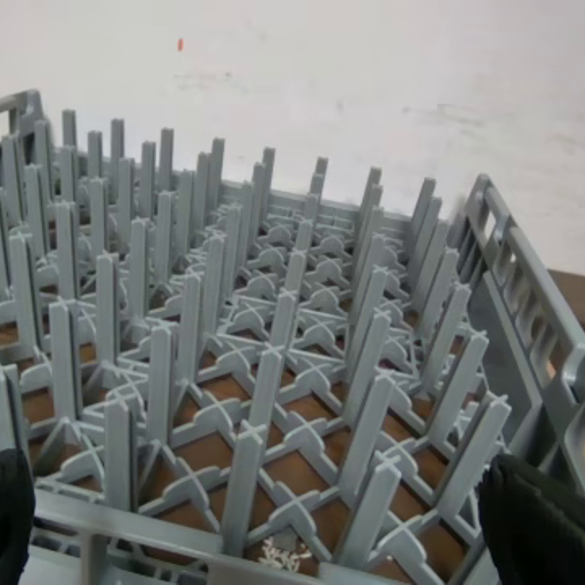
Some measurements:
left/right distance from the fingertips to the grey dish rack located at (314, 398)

Roughly 3.7 centimetres right.

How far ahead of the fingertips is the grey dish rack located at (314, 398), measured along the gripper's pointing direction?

Approximately 21.5 centimetres.

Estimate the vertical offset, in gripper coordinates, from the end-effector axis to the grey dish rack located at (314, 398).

Move 14.6 centimetres down.

